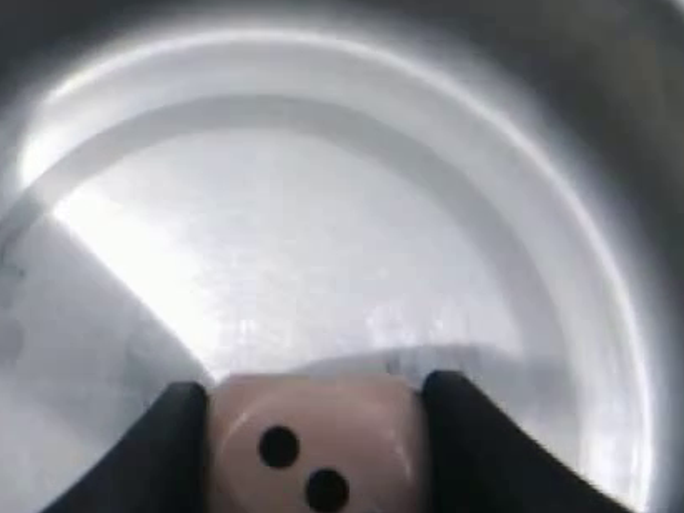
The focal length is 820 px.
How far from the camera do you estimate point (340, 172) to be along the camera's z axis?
0.500ft

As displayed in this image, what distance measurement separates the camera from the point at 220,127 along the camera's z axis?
15.4 centimetres

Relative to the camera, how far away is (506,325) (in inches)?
5.78

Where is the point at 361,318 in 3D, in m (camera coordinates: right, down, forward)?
(0.004, 0.011, 0.148)

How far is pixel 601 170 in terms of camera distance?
14.0 centimetres

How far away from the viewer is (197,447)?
0.106 meters

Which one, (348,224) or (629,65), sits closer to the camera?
(629,65)

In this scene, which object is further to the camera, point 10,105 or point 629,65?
point 10,105

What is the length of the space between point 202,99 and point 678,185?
84 mm

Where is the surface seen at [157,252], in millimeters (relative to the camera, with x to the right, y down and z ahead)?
(-35, -1, 151)

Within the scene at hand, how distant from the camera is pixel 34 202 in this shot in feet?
0.499

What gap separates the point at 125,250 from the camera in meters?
0.151

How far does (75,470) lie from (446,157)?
0.088 metres

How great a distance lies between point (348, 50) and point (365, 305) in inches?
1.86

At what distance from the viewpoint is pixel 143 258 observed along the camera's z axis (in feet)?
0.496

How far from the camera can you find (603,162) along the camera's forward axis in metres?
0.139

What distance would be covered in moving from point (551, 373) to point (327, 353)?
39 mm

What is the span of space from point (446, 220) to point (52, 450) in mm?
83

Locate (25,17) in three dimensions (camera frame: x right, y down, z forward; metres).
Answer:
(-0.056, -0.042, 0.142)
